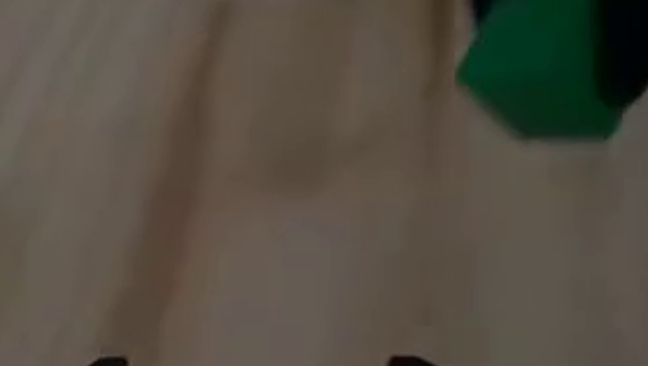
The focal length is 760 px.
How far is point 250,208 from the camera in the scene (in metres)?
0.40

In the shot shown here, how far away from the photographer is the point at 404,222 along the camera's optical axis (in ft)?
1.27

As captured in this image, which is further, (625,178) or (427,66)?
(427,66)

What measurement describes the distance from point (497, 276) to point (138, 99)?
9.11 inches

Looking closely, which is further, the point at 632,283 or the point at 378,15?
the point at 378,15

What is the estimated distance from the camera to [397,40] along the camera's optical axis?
0.47 meters

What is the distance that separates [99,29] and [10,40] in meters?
0.06

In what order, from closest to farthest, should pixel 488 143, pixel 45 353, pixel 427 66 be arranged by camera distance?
1. pixel 45 353
2. pixel 488 143
3. pixel 427 66

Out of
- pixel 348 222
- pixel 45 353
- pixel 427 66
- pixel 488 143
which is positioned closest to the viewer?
pixel 45 353

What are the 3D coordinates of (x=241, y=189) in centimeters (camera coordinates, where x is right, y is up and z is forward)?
(-4.5, -0.4, 40.5)

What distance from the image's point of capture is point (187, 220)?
39.4 cm

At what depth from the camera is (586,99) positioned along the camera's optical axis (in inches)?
7.56

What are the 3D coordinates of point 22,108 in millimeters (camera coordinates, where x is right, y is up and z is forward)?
(-188, 48, 456)

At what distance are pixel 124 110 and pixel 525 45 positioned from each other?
12.04 inches

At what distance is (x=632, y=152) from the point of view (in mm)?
407

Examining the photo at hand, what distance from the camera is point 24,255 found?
0.39 metres

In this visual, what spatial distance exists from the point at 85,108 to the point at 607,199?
0.29 m

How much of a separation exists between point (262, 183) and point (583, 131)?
0.23m

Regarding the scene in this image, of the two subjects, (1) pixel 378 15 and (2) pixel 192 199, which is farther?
(1) pixel 378 15

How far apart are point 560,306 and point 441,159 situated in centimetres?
9.9

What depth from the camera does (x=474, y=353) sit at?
0.34 metres

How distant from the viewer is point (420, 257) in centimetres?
37.3

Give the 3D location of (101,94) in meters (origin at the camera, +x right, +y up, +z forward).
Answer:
(-0.137, 0.055, 0.458)
